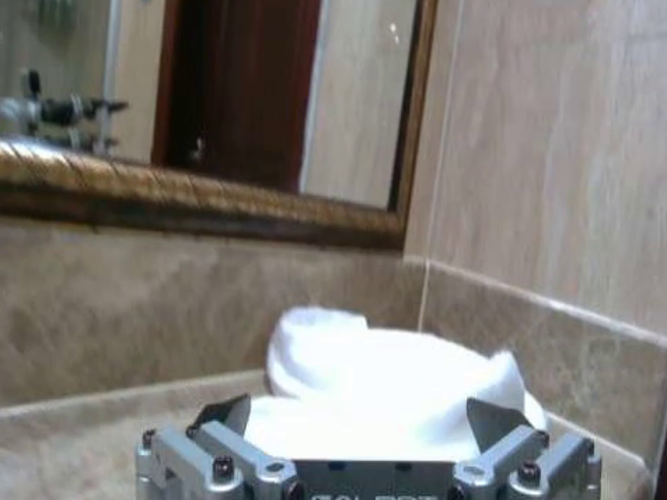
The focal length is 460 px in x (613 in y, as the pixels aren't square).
Which object has the greater depth, point column 507, row 299 or point column 7, row 149?
point column 507, row 299

How long would a straight line from point column 7, row 149 to point column 642, row 363 be (cm)?
about 69.1 centimeters

which is nearer, point column 642, row 363 or point column 384, row 4
point column 642, row 363

Tell me how far into the scene point column 114, row 341 sits, measured from the camera. Measure in cm.
about 44.1 centimeters

